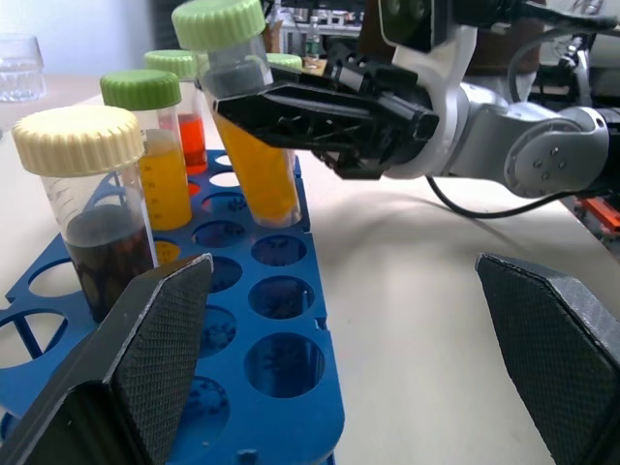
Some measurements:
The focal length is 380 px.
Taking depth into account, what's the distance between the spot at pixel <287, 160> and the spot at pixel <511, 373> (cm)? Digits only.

14.5

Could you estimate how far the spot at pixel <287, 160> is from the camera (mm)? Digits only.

199

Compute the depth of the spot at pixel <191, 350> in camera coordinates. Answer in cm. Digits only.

8.4

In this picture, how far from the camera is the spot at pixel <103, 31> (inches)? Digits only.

35.8

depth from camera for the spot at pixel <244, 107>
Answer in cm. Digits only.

15.9

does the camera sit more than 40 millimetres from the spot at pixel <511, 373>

Yes.

